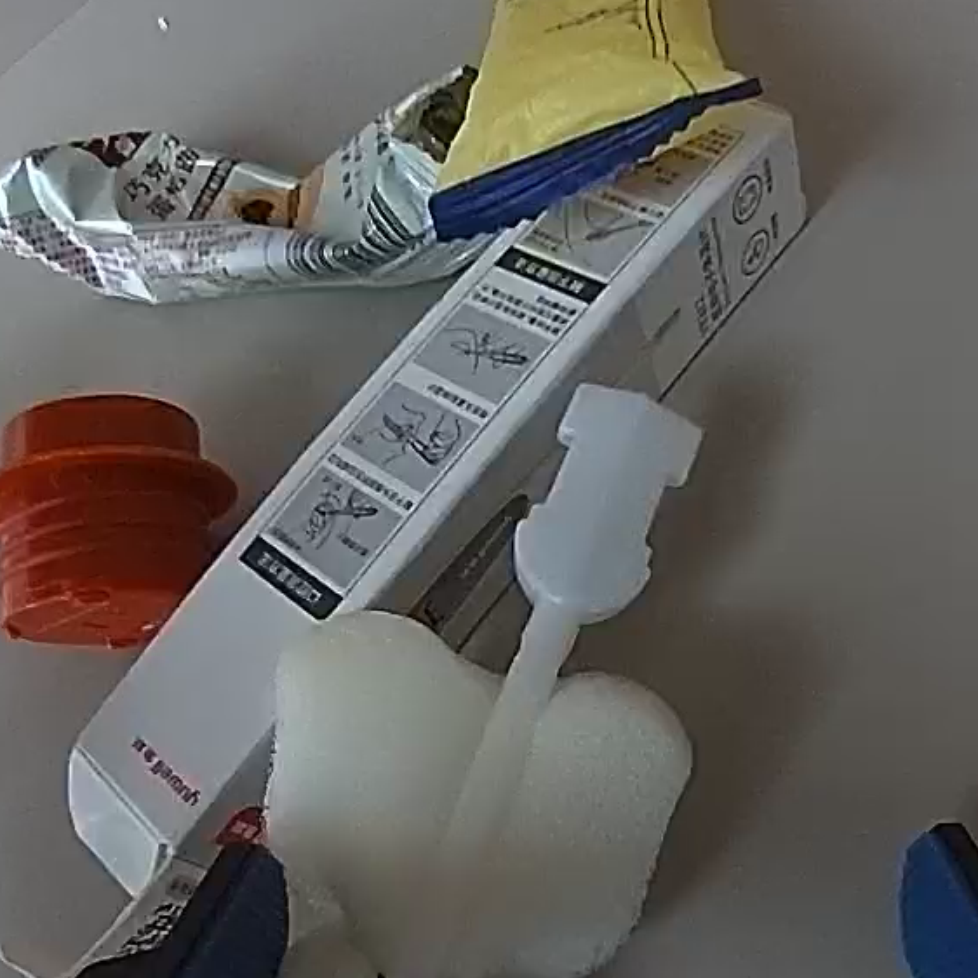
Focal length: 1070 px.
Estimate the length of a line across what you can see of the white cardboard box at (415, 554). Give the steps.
Real size ~ 3.4 cm
Edge pixels: (303, 455), (484, 615)
Apparent size = sqrt((484 - 303)**2 + (615 - 455)**2) = 242 px
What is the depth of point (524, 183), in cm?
13.5
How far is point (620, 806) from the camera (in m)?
0.118
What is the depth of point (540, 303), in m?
0.147
